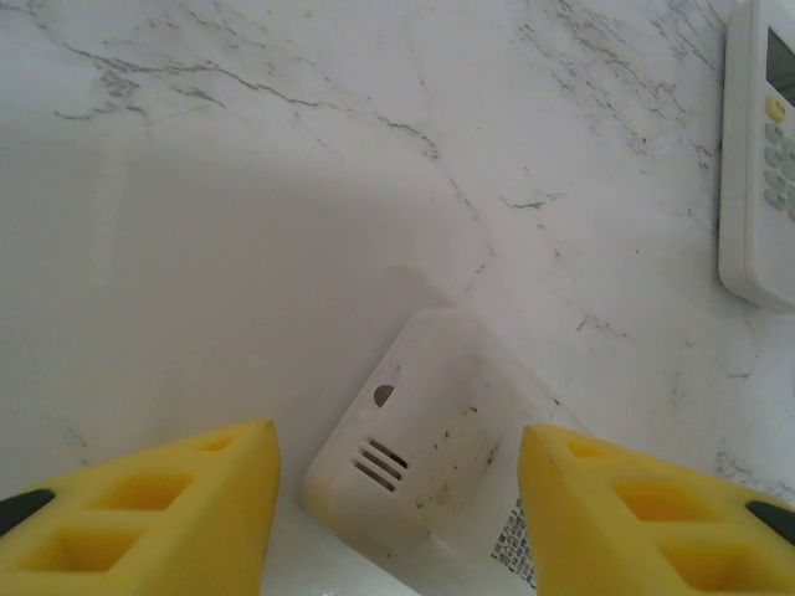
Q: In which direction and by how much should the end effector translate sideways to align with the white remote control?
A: Around 13.7 cm right.
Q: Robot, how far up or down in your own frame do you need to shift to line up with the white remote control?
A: Move 2.4 cm up.
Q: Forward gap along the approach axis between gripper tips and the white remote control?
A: 12.0 cm ahead.
